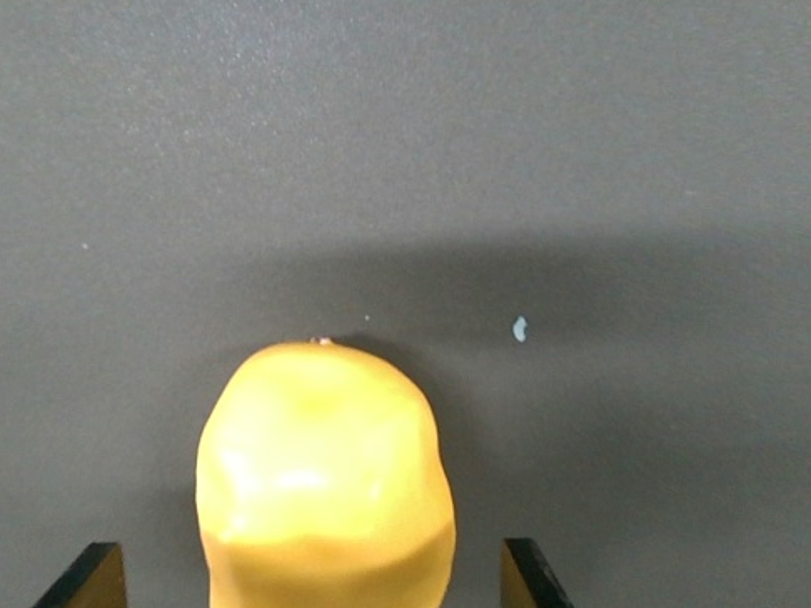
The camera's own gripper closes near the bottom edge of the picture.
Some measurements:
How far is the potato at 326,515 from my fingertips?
About 32 mm
